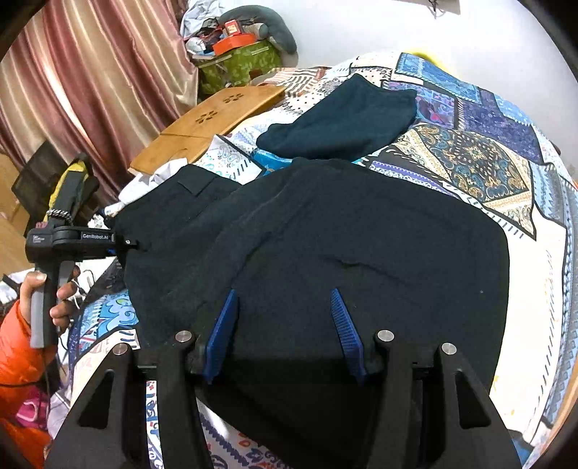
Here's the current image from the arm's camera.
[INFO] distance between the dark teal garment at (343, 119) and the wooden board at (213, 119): 0.433 m
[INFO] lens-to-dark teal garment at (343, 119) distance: 0.355 m
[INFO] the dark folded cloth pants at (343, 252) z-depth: 0.142 m
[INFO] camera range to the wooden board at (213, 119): 0.596 m
